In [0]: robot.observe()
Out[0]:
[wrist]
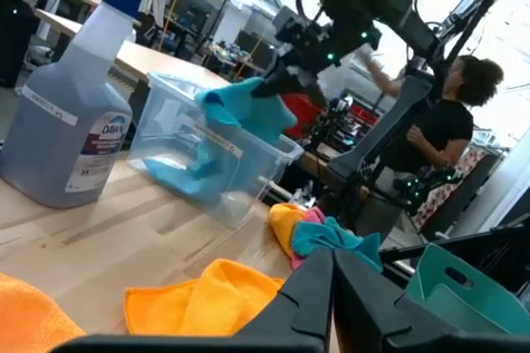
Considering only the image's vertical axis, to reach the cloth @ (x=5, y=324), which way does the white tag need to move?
Down.
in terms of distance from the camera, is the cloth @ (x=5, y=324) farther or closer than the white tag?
Closer.
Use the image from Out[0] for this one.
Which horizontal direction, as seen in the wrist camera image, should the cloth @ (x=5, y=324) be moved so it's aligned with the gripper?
Right.
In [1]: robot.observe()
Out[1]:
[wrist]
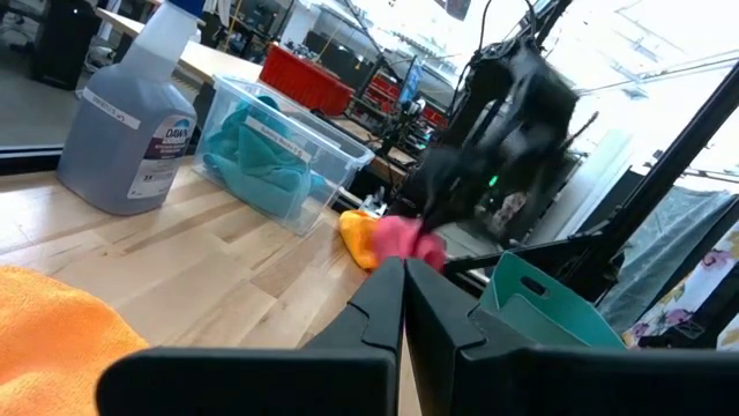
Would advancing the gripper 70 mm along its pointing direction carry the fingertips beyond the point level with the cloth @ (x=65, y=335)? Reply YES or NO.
NO.
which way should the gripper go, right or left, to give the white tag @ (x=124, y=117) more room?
Right.
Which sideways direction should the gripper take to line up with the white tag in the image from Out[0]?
Left.
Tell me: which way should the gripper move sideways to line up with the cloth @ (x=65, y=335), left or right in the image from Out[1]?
Left.
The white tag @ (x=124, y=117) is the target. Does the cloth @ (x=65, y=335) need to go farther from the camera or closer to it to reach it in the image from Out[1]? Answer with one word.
Farther.
